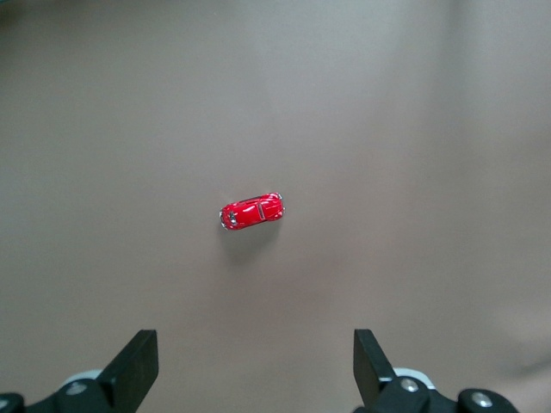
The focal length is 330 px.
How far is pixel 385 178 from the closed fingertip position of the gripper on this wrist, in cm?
46.6

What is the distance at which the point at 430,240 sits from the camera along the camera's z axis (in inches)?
23.34

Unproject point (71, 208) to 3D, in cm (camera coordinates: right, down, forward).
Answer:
(-35.2, -0.3, 56.2)

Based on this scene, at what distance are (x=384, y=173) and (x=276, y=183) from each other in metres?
0.185

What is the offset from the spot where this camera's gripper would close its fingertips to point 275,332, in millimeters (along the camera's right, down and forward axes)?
(5, 160, 441)

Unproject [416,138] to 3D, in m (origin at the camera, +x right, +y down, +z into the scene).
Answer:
(0.235, -0.123, 0.566)

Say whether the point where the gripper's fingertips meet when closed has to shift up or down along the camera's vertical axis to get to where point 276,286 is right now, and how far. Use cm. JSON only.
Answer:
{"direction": "down", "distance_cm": 7.2}

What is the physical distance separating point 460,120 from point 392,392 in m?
0.580

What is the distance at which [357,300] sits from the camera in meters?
0.601

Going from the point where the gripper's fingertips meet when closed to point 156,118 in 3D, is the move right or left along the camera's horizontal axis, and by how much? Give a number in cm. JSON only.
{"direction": "left", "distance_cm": 19.0}

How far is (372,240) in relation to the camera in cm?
58.6

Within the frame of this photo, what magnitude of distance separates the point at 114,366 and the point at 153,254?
19.36 inches

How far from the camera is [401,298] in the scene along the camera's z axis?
606 millimetres

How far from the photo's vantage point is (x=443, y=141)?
570 millimetres

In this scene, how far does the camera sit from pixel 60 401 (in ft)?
0.324

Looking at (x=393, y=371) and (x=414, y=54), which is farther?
(x=414, y=54)

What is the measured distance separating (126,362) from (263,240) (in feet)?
1.496

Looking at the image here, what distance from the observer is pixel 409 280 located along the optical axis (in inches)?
23.69

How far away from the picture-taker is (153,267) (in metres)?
0.584

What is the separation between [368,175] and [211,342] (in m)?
0.409

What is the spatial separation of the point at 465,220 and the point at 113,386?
2.027 feet

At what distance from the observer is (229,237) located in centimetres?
57.7

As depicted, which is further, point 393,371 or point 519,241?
point 519,241

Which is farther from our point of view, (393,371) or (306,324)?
(306,324)

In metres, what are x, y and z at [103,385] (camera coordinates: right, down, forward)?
(-0.058, 0.059, 0.111)
